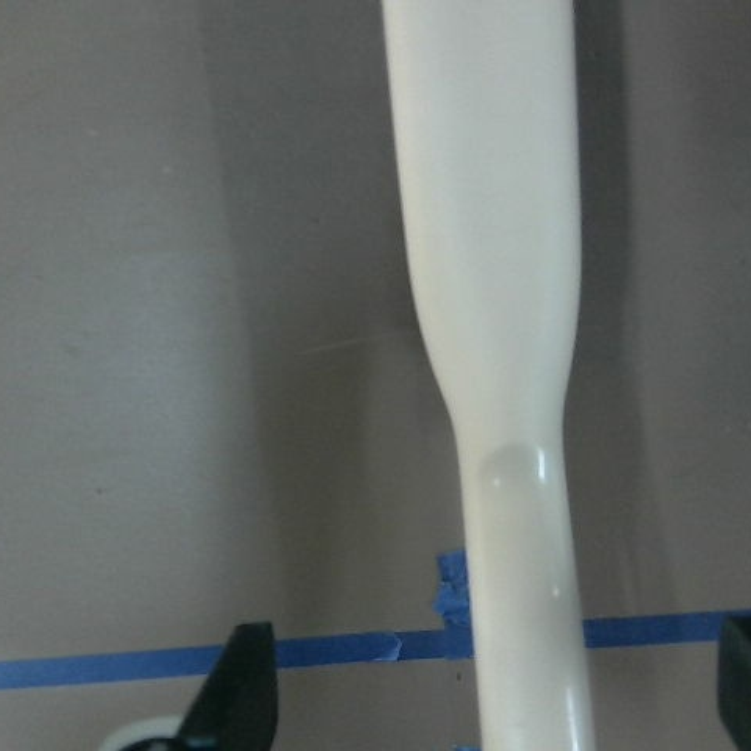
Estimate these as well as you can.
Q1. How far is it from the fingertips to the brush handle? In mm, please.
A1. 121 mm

